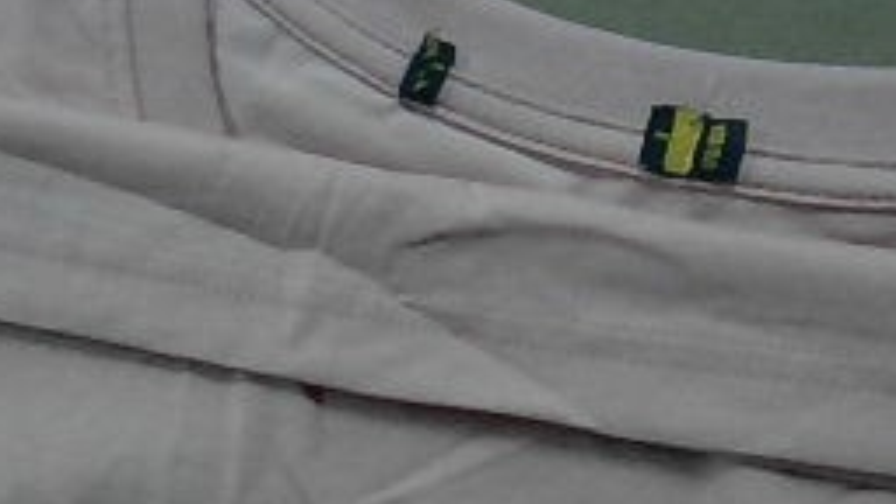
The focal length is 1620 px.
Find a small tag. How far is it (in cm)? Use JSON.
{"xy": [687, 141], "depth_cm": 28.1}
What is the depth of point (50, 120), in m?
0.303
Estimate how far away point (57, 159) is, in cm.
30.2
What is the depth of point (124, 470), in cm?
29.6
